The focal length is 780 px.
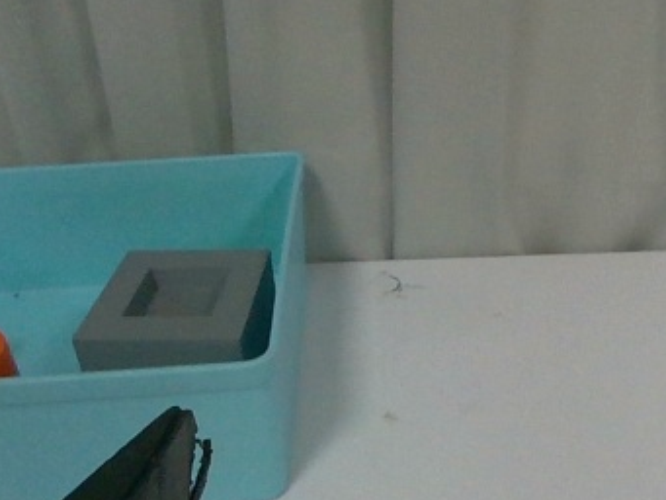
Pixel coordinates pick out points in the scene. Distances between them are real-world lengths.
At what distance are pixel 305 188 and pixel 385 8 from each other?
0.491ft

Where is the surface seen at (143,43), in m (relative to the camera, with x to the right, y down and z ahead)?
(-0.125, -0.137, 0.530)

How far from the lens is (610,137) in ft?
1.820

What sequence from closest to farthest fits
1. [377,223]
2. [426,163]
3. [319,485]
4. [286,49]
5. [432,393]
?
[319,485], [432,393], [286,49], [426,163], [377,223]

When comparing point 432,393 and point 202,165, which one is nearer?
point 432,393

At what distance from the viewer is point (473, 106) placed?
53.3 centimetres

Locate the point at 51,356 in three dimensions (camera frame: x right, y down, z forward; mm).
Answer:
(-190, 72, 552)

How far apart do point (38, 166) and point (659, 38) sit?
0.447 m

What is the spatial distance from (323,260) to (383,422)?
0.625 ft

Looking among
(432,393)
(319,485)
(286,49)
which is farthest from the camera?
(286,49)

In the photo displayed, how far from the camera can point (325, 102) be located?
551 mm

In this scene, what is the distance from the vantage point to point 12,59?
0.539 m

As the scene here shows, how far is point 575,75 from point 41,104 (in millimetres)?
373

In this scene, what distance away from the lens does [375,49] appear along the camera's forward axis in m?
0.529

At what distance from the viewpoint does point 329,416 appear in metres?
0.482

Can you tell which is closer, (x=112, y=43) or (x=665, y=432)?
(x=665, y=432)

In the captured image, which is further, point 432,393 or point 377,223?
point 377,223

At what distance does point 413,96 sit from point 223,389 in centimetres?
25.8

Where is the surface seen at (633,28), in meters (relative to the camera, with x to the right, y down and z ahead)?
(0.203, -0.150, 0.505)

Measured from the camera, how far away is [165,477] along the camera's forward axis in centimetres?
9.2

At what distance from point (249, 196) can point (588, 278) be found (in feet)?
0.867

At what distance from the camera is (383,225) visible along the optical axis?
613 millimetres

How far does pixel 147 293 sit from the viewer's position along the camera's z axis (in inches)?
18.63
